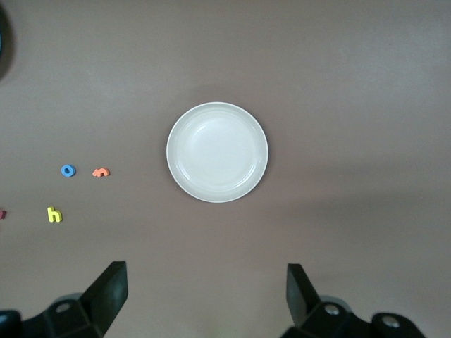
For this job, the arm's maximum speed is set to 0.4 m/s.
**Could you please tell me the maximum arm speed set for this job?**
The maximum arm speed is set to 0.4 m/s.

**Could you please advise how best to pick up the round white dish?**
Grip it gently by the rim and keep it level as you lift it.

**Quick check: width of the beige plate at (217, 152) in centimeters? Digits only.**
20.1

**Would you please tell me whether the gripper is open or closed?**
The gripper is open, with its two fingers spread wide apart.

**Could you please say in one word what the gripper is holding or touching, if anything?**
Nothing

